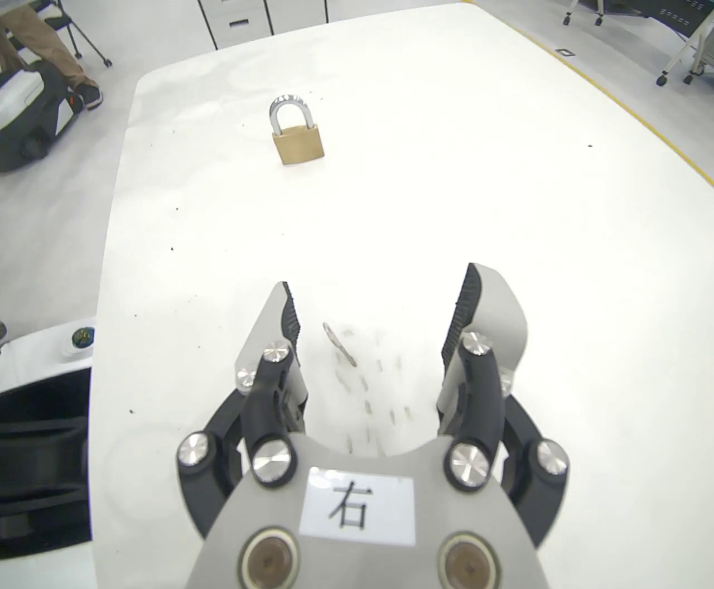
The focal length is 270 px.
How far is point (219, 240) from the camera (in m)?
0.23
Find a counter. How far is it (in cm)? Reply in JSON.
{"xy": [447, 166], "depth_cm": 26.2}
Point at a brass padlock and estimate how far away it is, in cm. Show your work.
Pixel: (296, 143)
Endpoints: (285, 94), (302, 162)
Apparent span = √((302 − 285)² + (162 − 94)²) = 70 px
Real span ≈ 6.1 cm
Depth = focal length × real span ÷ apparent span = 270 × 6.1 ÷ 70 = 23.5 cm
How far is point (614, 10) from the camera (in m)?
2.43
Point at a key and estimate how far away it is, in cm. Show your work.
Pixel: (337, 343)
Endpoints: (323, 324), (355, 367)
Apparent span = √((355 − 323)² + (367 − 324)²) = 54 px
Real span ≈ 3.8 cm
Depth = focal length × real span ÷ apparent span = 270 × 3.8 ÷ 54 = 19.0 cm
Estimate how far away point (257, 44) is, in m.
0.42
